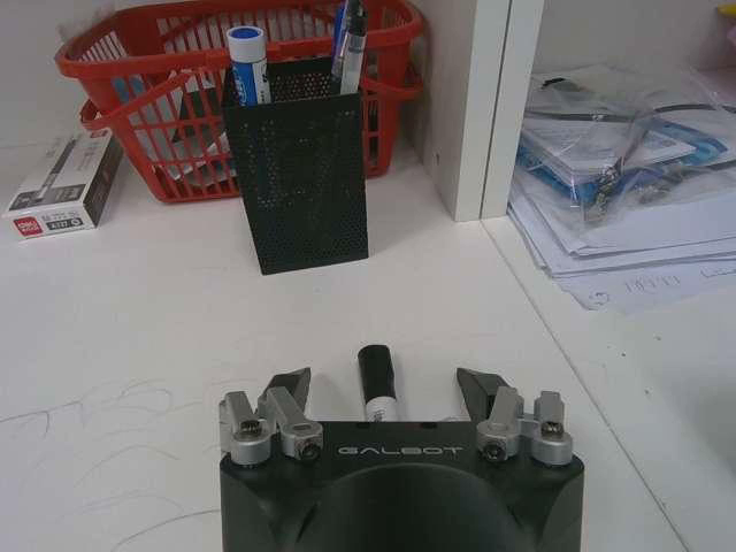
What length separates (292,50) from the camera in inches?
11.01

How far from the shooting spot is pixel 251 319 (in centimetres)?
26.7

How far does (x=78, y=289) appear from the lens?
29.5 centimetres

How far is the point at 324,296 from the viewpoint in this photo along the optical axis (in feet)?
0.911

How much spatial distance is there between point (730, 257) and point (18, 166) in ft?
1.957

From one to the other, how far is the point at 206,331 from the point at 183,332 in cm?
1.4

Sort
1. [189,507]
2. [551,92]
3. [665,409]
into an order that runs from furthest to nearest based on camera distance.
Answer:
[551,92] → [665,409] → [189,507]

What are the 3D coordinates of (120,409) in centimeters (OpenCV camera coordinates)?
(-12.2, 6.6, 22.4)

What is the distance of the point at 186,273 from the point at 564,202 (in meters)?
0.262

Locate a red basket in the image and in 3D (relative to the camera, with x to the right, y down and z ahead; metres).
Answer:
(151, 93), at (-0.134, -0.118, 0.283)

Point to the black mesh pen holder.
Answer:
[297,161]

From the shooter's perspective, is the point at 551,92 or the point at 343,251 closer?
the point at 343,251

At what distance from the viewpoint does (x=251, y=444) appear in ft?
0.389

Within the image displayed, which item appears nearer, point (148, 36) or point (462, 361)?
point (462, 361)

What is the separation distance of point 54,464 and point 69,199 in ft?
0.698

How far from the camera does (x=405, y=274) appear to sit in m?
0.288

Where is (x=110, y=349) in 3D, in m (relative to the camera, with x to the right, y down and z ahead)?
(-0.144, 0.040, 0.255)

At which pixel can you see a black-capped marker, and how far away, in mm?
[376, 370], 216 mm

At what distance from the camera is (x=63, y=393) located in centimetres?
23.4

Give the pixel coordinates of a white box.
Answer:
(63,185)

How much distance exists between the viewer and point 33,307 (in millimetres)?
284
